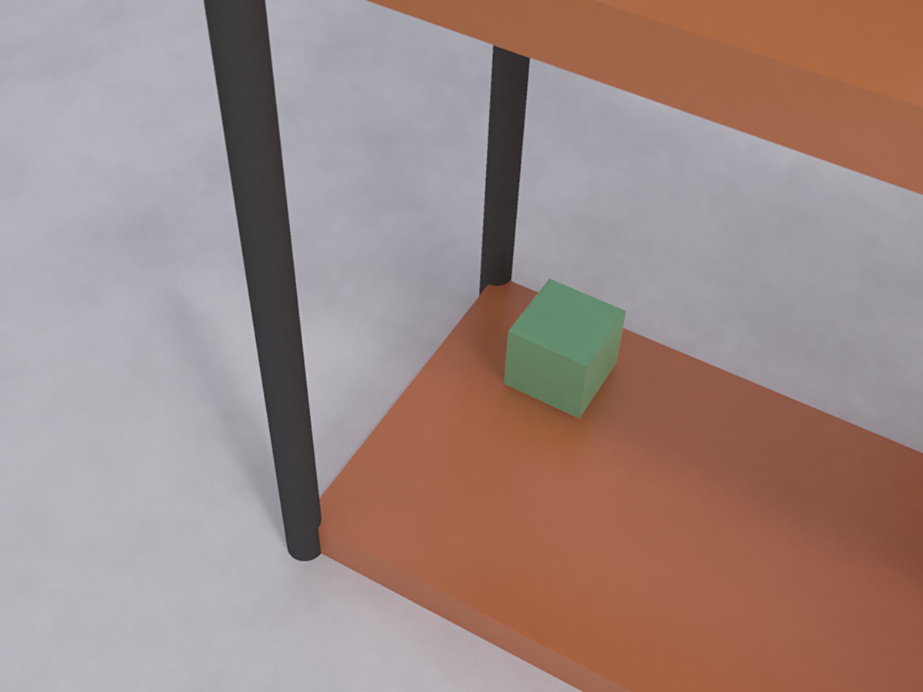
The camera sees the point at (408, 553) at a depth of 44.0 centimetres.
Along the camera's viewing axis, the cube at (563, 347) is 46.4 centimetres out.
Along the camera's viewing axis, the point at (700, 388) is 49.8 centimetres out.
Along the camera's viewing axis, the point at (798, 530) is 45.2 centimetres out.
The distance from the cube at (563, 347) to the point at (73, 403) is 21.1 centimetres.
